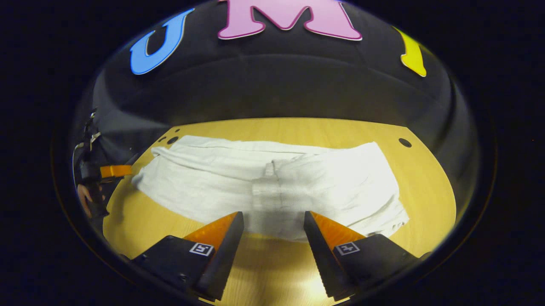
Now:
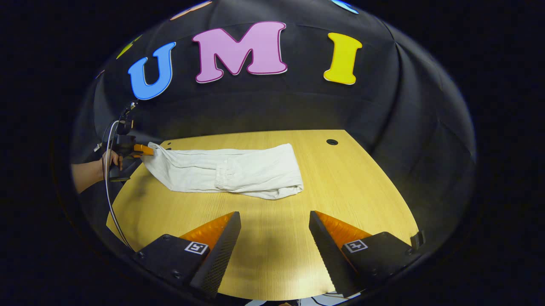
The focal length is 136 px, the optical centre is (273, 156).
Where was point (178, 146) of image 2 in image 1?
[189, 133]
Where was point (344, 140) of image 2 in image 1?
[414, 141]
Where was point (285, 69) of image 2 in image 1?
[360, 38]
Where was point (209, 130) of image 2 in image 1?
[234, 112]
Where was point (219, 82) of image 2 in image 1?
[256, 40]
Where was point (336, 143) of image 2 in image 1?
[409, 144]
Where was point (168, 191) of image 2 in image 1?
[163, 213]
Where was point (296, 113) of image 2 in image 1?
[365, 98]
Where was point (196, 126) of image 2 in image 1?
[215, 105]
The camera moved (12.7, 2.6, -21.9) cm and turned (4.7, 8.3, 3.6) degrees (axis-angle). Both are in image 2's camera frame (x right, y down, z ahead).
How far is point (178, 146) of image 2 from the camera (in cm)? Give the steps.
Same point in image 1: (189, 133)
Lens distortion: too large to triangulate
Depth: about 63.9 cm
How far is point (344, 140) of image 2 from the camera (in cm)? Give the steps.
Same point in image 1: (414, 141)
Lens distortion: too large to triangulate
Depth: about 61.6 cm
